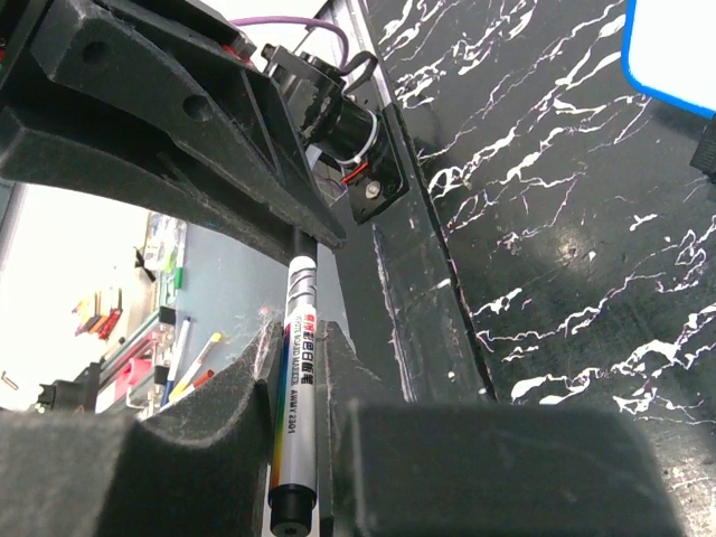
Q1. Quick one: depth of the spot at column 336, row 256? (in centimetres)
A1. About 52.4 cm.

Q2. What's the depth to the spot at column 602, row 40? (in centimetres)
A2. About 37.4 cm.

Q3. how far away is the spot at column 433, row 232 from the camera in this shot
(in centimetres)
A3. About 44.0 cm.

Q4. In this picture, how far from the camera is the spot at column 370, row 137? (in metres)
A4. About 0.513 m.

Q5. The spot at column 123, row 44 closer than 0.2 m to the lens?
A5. Yep.

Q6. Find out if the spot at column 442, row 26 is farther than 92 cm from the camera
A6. Nope.

